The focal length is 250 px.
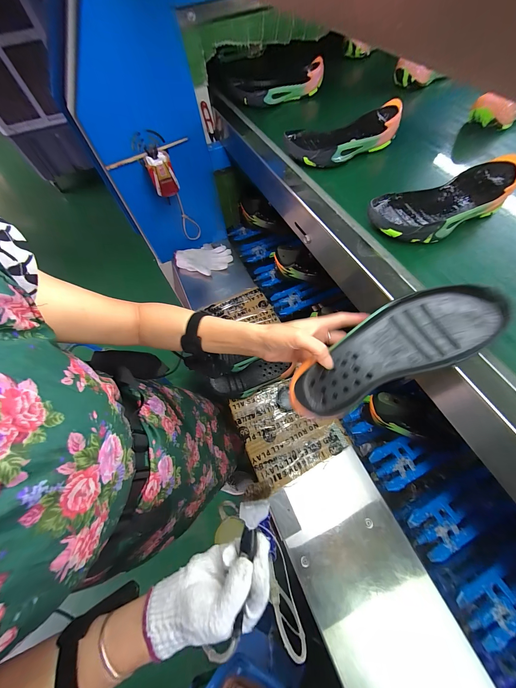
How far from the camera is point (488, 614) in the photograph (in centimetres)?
47.1

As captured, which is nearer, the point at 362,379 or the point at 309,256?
the point at 362,379

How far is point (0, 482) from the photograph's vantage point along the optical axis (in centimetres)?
16.6

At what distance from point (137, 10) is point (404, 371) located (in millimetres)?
934

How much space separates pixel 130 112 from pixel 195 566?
131.4cm

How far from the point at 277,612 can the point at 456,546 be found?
1.431 ft

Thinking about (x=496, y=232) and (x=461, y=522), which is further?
(x=461, y=522)

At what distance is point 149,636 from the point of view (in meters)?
0.270

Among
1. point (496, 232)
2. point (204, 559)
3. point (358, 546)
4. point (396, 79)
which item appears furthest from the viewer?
point (396, 79)

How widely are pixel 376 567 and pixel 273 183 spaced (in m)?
0.929

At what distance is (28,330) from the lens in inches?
8.64

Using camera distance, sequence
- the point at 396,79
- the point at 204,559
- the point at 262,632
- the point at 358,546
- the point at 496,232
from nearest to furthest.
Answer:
1. the point at 204,559
2. the point at 496,232
3. the point at 358,546
4. the point at 396,79
5. the point at 262,632

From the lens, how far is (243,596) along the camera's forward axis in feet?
0.853

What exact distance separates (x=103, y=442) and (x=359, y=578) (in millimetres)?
552

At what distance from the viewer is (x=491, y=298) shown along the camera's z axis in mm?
255

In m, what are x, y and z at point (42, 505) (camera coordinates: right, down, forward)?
(-0.161, 0.121, 0.188)

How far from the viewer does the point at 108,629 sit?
287 mm

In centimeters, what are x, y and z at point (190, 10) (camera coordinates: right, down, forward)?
(-14.4, -71.9, 52.8)

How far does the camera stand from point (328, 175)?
0.486 meters

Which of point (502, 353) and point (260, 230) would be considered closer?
point (502, 353)

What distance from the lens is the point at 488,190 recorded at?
1.309 feet

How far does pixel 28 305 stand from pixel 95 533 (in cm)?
21.1

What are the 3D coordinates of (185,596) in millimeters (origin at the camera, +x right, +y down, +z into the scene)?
(-81, 284, 280)
